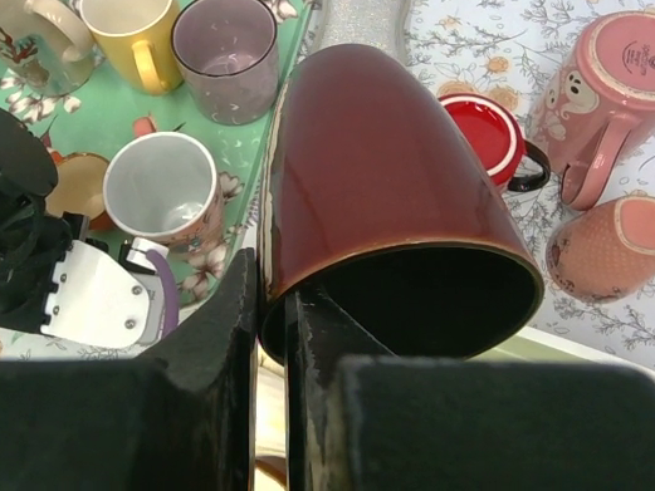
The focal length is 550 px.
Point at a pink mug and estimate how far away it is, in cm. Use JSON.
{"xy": [616, 246], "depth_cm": 36.2}
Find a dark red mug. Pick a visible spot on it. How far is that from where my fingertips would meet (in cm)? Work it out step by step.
Where the fingertips would meet: at (272, 262), depth ≈ 14.9 cm
Dark red mug: at (386, 226), depth ≈ 10.7 cm
Ahead = object depth − fingertip depth = 10.7 − 14.9 = -4.2 cm
Right of the fingertips ≈ 2.3 cm
Down from the fingertips ≈ -1.2 cm
Distance = √(ahead² + right² + down²) = √((-4.2)² + 2.3² + (-1.2)²) = 4.9 cm
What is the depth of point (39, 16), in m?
0.443
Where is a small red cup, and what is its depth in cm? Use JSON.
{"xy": [487, 123], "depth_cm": 40.6}
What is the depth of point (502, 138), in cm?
39.8
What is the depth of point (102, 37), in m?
0.438
